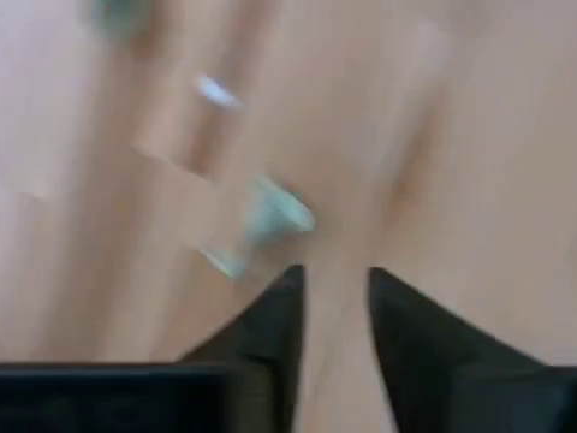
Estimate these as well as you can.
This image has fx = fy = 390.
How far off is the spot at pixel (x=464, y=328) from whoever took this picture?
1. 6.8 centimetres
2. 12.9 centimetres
1
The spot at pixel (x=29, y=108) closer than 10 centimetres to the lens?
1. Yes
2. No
2
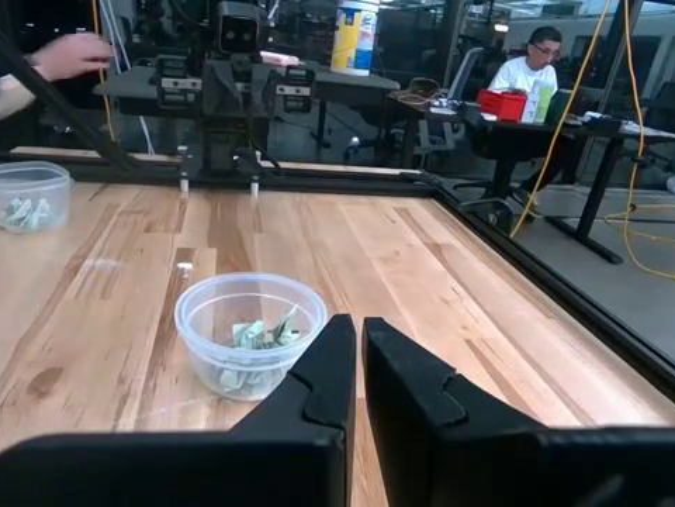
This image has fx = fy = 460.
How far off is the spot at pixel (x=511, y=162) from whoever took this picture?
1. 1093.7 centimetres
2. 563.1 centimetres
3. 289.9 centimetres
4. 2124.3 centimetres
3
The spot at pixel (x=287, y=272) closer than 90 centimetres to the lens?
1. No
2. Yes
2
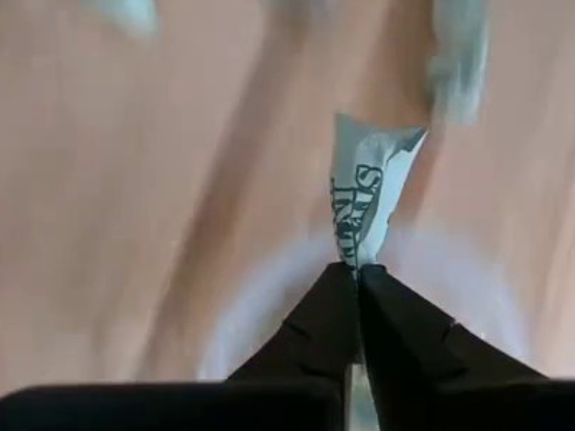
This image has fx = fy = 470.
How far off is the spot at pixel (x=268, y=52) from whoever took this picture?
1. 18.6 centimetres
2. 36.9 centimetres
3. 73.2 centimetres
1
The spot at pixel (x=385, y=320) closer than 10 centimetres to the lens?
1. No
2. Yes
2
